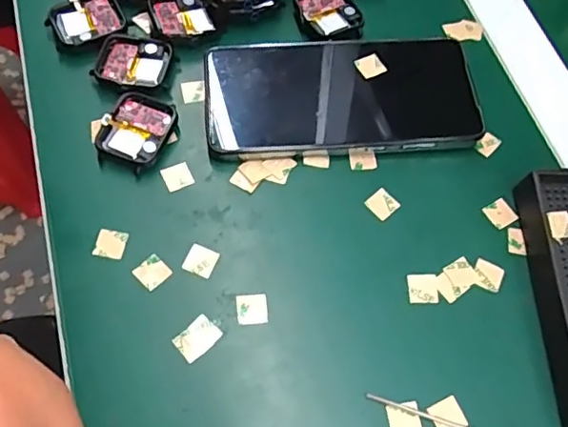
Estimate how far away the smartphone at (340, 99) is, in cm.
33.6
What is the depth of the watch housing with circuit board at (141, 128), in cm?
32.0
